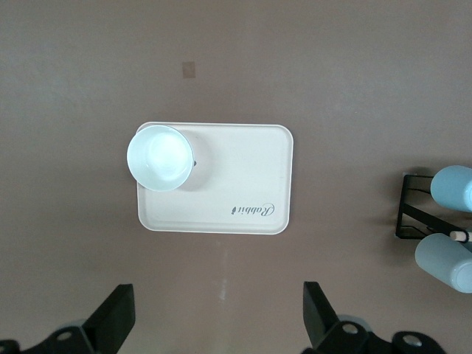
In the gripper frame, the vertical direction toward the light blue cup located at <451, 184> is up.
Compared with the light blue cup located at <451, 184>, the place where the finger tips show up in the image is lower.
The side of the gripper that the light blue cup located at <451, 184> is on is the right.
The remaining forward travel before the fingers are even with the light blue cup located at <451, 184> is 28.3 cm.
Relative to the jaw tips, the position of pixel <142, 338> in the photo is lower.
